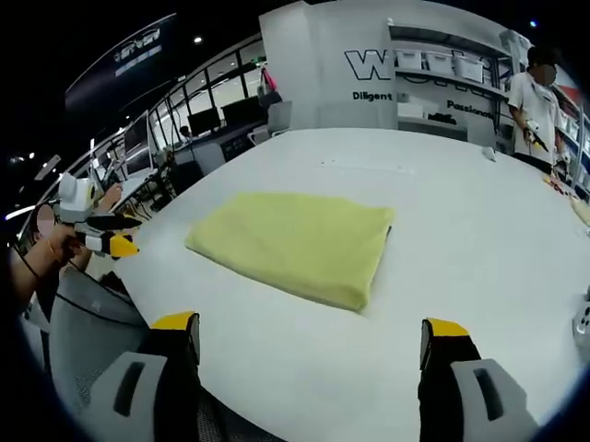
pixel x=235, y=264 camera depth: 29.2cm.
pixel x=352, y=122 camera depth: 110.3cm.
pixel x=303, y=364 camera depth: 16.6cm.
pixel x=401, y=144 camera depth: 66.6cm.
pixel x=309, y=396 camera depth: 13.7cm.
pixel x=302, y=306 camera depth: 22.2cm.
